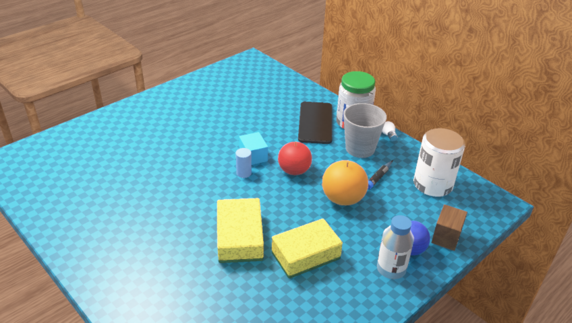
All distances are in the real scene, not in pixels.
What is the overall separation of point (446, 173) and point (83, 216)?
64.3 centimetres

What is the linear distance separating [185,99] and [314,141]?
323 millimetres

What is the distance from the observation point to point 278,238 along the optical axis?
920mm

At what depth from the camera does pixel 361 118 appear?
116.8 cm

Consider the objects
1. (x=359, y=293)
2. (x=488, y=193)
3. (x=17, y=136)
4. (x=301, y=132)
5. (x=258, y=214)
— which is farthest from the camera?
(x=17, y=136)

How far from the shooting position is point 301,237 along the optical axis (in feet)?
3.027

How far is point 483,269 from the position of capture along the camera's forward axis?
1605mm

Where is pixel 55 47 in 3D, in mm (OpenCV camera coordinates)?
(-784, -389, 1954)

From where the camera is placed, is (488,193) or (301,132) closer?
(488,193)

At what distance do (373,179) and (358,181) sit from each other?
0.090 metres

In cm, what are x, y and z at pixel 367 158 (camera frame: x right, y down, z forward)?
(16.3, -0.6, 115.1)

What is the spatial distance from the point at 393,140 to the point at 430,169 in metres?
0.171

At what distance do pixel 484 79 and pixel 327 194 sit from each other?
57.0cm

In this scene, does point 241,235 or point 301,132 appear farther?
point 301,132

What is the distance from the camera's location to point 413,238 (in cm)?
88.3

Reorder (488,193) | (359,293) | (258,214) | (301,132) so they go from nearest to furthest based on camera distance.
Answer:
(359,293), (258,214), (488,193), (301,132)

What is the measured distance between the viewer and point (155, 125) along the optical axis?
3.992ft

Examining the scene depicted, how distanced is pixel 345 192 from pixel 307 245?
13.6cm

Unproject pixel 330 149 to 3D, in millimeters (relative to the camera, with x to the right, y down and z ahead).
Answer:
(91, -25, 1171)

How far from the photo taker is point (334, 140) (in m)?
1.193

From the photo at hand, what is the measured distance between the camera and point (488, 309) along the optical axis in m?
1.657

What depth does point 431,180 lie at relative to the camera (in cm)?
104.2
